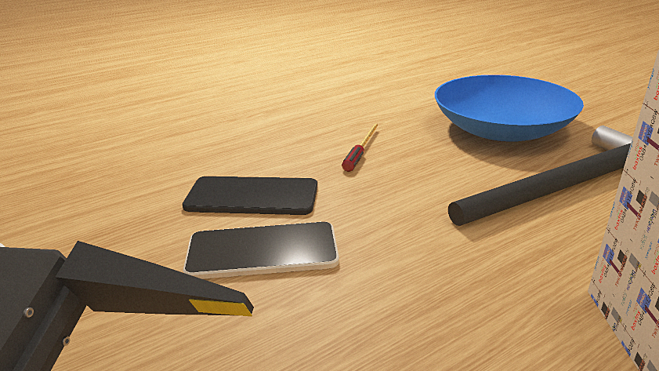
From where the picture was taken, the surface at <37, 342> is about twenty-five centimetres away.
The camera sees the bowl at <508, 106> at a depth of seventy-eight centimetres.
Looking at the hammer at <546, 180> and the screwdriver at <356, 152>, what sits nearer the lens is the hammer.
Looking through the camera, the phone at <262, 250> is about forty-nine centimetres away.
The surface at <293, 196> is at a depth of fifty-seven centimetres.
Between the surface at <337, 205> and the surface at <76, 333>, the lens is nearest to the surface at <76, 333>.
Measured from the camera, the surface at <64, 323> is twenty-seven centimetres away.
